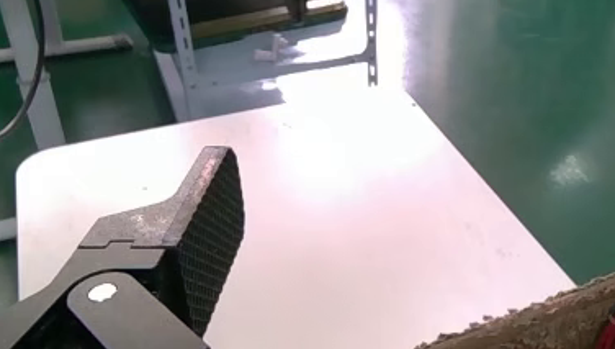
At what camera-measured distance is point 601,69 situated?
2413mm

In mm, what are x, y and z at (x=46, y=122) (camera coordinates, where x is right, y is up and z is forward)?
(-579, 122, 1723)

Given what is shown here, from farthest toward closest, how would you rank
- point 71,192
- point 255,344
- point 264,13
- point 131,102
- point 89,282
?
point 131,102, point 264,13, point 71,192, point 255,344, point 89,282

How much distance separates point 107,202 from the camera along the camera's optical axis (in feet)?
3.261

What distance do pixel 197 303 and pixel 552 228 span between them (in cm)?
180.8

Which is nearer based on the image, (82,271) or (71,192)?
(82,271)

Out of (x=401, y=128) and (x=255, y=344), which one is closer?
(x=255, y=344)

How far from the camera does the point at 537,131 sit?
2.162 metres

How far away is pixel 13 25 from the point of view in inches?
63.26

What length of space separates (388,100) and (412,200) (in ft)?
0.828

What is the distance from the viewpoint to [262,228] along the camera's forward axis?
92.1cm

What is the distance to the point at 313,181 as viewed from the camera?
0.987 m

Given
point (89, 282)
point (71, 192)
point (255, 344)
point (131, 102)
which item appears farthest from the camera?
point (131, 102)

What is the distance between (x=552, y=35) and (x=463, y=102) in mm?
620

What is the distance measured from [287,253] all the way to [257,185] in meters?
0.141

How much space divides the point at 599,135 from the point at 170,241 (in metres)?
2.197

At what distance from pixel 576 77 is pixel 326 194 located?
1733mm

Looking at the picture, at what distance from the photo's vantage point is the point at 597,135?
2108mm

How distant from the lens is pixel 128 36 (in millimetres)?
2842

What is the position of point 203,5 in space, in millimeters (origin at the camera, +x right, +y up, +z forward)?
(-271, 452, 1950)

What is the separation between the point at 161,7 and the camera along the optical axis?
191.3cm

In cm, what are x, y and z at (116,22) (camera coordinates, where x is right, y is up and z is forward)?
(-74.1, 60.8, 294.9)

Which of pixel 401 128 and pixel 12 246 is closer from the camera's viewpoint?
pixel 401 128
